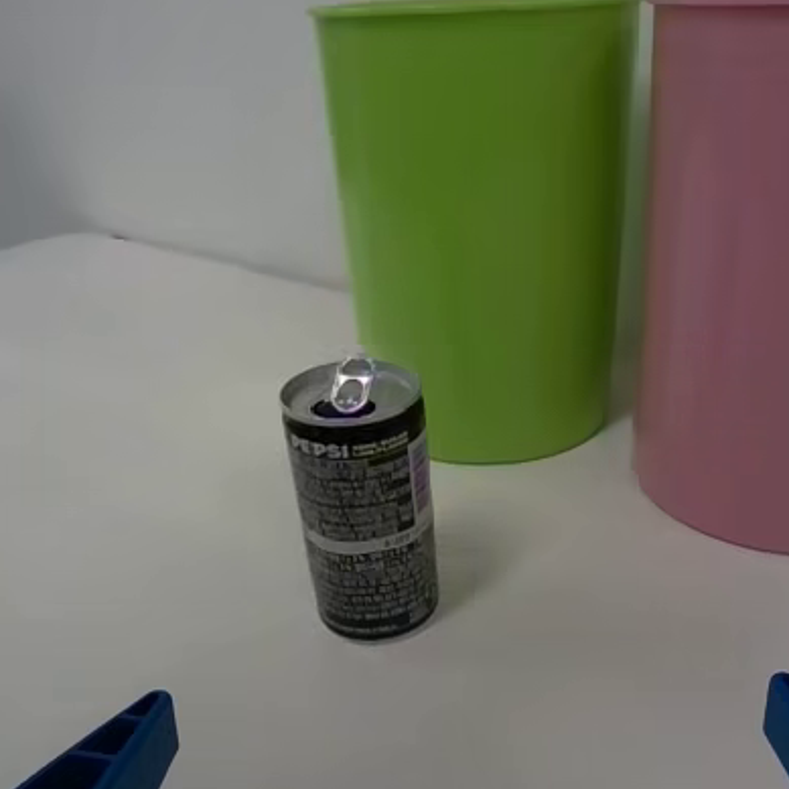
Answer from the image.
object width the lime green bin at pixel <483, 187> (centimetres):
14
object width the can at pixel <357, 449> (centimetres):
5
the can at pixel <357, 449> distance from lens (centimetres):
28
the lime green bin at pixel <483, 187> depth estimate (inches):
14
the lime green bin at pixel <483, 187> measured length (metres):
0.22
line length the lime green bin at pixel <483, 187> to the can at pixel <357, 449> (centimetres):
16
